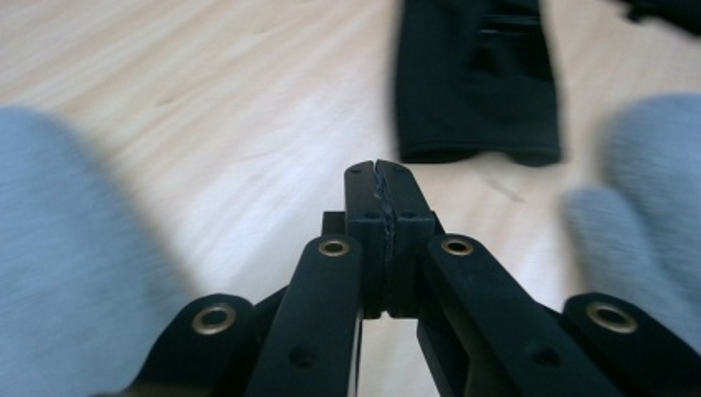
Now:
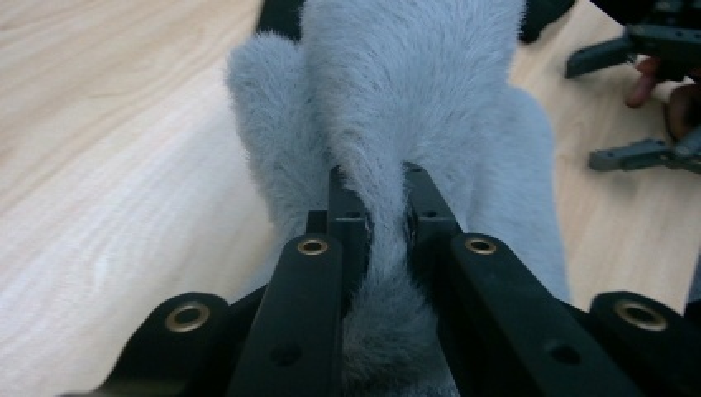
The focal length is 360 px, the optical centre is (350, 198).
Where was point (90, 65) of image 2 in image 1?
[238, 126]
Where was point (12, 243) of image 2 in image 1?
hidden
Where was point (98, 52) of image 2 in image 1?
[244, 112]
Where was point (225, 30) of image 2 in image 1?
[359, 74]
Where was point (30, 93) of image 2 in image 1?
[191, 160]
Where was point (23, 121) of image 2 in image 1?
[188, 189]
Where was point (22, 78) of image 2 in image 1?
[184, 147]
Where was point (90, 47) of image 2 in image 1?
[237, 108]
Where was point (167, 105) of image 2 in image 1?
[314, 159]
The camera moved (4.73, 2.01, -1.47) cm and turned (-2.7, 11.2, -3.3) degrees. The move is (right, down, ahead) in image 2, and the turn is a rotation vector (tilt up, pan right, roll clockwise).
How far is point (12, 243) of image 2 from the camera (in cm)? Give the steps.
In image 1: hidden, so can't triangulate
Depth ~ 16.1 cm
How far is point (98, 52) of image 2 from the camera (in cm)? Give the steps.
In image 1: (244, 112)
Lens distortion: small
With the camera's turn undone = (244, 112) rotated by (2.7, -11.2, 3.3) degrees = (166, 77)
Parallax in x = 166 - 98 = 68 px
Pixels from centre = 166 - 350 = -184 px
Depth = (focal length * move right - pixels from centre * move ahead) / parallax = (360 * 4.73 - (-184) * (-1.47)) / 68 = (1702.8 - 270.48) / 68 = 1432.32 / 68 = 21.1 cm
